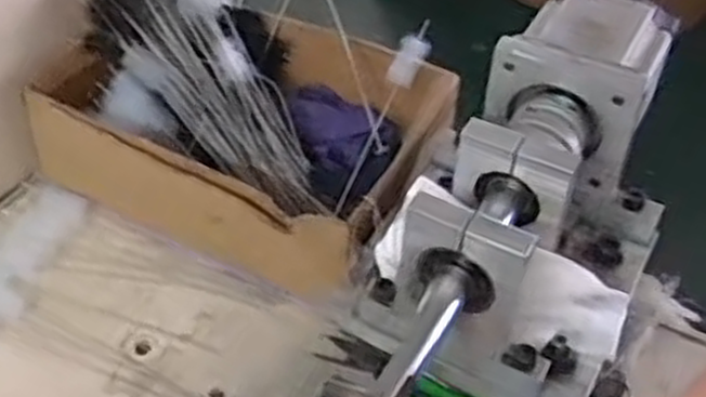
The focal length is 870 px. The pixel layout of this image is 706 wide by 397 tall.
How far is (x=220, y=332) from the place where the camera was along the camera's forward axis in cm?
59.3

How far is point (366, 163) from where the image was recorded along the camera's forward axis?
65.1cm

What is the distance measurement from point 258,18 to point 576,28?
276 millimetres

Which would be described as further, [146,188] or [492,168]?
[146,188]

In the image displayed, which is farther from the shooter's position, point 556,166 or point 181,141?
point 181,141

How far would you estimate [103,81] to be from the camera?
0.681 metres

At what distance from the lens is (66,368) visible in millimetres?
566

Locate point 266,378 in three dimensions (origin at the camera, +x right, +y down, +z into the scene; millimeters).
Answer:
(-57, 115, 572)

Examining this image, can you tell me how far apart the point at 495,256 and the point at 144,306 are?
28.2cm

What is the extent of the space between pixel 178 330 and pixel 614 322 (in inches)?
10.85

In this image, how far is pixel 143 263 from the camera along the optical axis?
629 mm

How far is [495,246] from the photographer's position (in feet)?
1.397

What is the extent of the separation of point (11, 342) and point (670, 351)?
43.0 centimetres

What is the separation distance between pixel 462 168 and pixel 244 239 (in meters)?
0.171

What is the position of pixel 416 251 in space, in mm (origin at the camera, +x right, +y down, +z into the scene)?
(31, 26, 454)

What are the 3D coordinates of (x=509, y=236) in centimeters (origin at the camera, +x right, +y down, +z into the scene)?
(7.3, 1.7, 42.9)

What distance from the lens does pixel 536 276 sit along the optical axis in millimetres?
496

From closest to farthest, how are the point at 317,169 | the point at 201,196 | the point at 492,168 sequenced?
the point at 492,168
the point at 201,196
the point at 317,169

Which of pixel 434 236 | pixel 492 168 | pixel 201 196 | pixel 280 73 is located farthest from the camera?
pixel 280 73

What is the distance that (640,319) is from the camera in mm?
599

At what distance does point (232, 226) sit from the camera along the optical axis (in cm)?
58.8

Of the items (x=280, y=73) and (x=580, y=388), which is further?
(x=280, y=73)

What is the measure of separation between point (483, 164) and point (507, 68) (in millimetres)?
77
